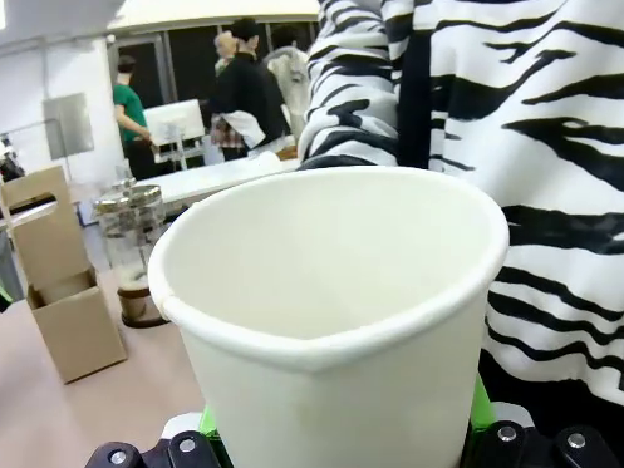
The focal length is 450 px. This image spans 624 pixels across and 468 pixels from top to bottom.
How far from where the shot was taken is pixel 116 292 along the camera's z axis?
0.686 meters

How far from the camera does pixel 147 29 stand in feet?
18.552

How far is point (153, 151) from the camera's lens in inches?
175.54

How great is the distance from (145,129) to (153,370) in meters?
3.902

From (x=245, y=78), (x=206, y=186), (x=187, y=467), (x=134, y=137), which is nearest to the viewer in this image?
(x=187, y=467)

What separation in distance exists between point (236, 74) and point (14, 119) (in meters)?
3.987

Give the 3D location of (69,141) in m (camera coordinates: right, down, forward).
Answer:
(-3.222, -1.266, 5.442)

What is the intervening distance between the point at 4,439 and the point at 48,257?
0.224 metres

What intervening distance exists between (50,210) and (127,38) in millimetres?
6131

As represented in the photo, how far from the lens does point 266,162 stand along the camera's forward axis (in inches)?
71.46

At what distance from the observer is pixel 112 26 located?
528.7 cm

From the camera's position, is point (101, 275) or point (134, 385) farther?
point (101, 275)

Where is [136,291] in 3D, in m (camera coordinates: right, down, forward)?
(-0.220, 0.070, 0.541)

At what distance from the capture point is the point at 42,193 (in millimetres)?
464

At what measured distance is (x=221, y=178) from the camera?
1620 millimetres

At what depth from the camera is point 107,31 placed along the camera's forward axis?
17.755 feet

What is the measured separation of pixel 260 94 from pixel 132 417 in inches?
108.06

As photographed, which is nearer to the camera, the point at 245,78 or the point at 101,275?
the point at 101,275

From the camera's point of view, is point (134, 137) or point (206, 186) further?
point (134, 137)

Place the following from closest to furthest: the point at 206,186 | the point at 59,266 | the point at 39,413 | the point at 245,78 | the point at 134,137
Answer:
1. the point at 39,413
2. the point at 59,266
3. the point at 206,186
4. the point at 245,78
5. the point at 134,137

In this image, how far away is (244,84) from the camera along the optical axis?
9.360 ft

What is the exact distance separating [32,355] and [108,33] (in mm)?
6240

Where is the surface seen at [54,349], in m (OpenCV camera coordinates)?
(-0.279, 0.122, 0.431)
